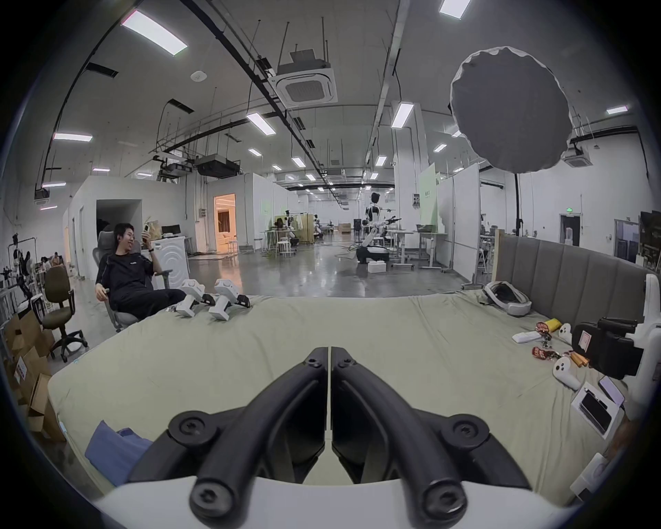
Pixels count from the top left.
The range from the camera to the surface at column 214, row 261 is five hundred seventeen centimetres.
The depth of the surface at column 172, row 199 is five hundred thirty-eight centimetres.
From the lens, the surface at column 373, row 208 is about three hundred ninety-six centimetres away.
Along the camera's viewing axis, the surface at column 243, row 222 is six hundred sixty-eight centimetres out.
The distance from the camera to the surface at column 277, row 260 is five hundred eight centimetres.
Looking through the camera, the surface at column 429, row 229 is about three hundred fifty centimetres away.
